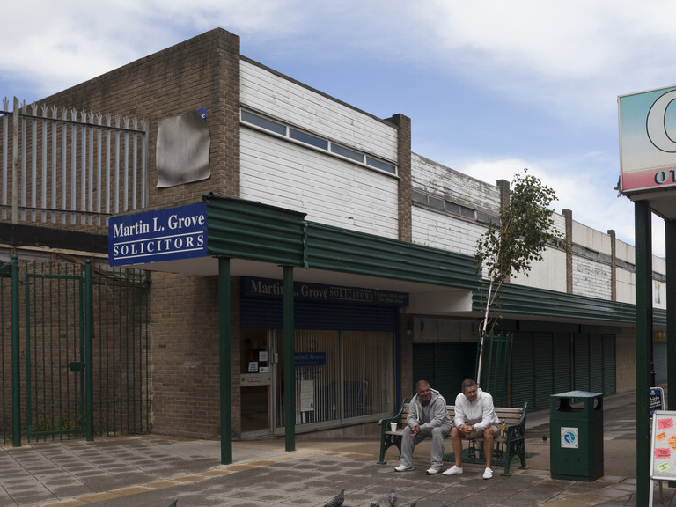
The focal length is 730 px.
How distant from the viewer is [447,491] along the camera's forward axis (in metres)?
8.39

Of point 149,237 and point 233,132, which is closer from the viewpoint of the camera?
point 149,237

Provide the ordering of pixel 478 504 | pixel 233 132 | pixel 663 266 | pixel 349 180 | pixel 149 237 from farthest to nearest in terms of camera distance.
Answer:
1. pixel 663 266
2. pixel 349 180
3. pixel 233 132
4. pixel 149 237
5. pixel 478 504

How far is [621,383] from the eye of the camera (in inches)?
1384

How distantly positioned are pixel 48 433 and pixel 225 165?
218 inches

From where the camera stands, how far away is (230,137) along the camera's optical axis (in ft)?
43.4

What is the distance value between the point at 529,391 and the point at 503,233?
43.2ft

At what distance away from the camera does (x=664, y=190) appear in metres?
7.73

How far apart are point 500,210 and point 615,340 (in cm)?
2415

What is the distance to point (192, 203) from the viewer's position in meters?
10.6

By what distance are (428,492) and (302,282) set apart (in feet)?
23.9

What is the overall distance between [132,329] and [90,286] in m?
1.70

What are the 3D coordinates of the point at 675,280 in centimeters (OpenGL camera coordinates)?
(436, -35, -935)

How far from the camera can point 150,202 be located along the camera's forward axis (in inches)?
564

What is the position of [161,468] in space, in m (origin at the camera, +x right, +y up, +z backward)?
(-2.42, -2.95, -10.03)

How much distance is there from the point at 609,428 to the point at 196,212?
1136 cm

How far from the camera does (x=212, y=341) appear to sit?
13.3 m

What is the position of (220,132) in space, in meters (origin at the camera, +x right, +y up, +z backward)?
(-2.10, 2.17, -13.07)

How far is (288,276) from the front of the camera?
1208 centimetres

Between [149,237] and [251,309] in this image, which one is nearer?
[149,237]

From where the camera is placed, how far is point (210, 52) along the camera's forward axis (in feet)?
43.7

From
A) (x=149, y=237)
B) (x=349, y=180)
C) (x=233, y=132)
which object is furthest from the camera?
(x=349, y=180)

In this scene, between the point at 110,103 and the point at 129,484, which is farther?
the point at 110,103
